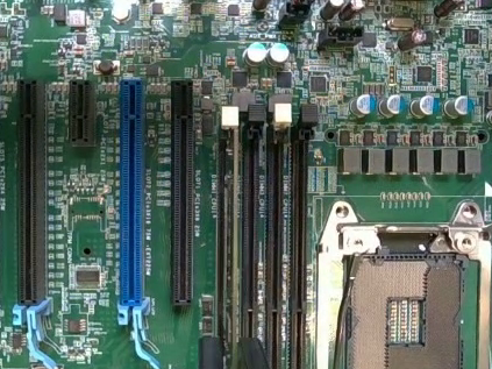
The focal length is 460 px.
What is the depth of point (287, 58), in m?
0.187
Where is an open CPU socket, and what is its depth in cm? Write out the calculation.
Location: (404, 321)
Opposite edges: (316, 300), (491, 300)
Apparent size = 491 - 316 = 175 px
Physical size ~ 7.7 cm
Depth = focal length * physical size / apparent size = 460 * 7.7 / 175 = 20.2 cm
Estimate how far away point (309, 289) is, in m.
0.194
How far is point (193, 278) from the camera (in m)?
0.194
